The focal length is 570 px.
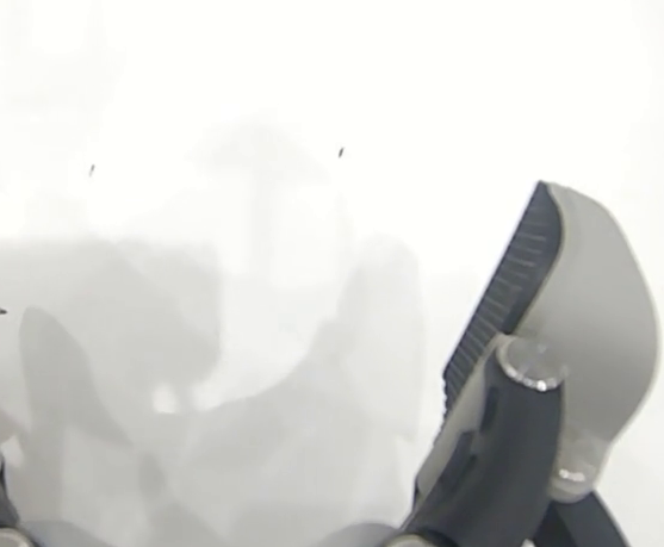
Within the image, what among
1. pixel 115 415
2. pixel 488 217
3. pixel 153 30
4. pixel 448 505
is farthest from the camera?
pixel 488 217

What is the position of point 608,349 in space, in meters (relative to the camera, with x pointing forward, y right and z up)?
(0.083, 0.034, -0.009)

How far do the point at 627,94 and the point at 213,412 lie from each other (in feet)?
0.593

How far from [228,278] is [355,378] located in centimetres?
4.5

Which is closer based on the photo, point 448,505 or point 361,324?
point 448,505

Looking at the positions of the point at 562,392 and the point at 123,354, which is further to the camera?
the point at 123,354

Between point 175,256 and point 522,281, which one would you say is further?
point 175,256

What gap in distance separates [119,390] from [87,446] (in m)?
0.016

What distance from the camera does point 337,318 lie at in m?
0.174

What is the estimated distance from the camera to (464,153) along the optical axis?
7.80 inches

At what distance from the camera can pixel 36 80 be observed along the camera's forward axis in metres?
0.159

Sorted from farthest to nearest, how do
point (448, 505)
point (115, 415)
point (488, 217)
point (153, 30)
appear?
point (488, 217) → point (153, 30) → point (115, 415) → point (448, 505)

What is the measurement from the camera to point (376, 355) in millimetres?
176

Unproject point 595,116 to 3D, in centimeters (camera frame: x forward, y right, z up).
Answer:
(21.6, 9.1, 5.6)

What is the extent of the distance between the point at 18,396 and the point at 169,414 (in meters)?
0.041

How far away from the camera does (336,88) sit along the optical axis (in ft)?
0.621

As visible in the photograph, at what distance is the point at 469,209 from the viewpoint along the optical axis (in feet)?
0.637

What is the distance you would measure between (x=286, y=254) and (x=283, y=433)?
0.163 feet

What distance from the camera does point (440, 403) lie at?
0.586 ft

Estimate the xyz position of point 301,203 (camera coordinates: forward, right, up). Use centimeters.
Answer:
(17.8, -0.8, 2.2)

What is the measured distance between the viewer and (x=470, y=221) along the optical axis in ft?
0.635

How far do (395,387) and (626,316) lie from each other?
0.318 feet

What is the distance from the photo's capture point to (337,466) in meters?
0.166
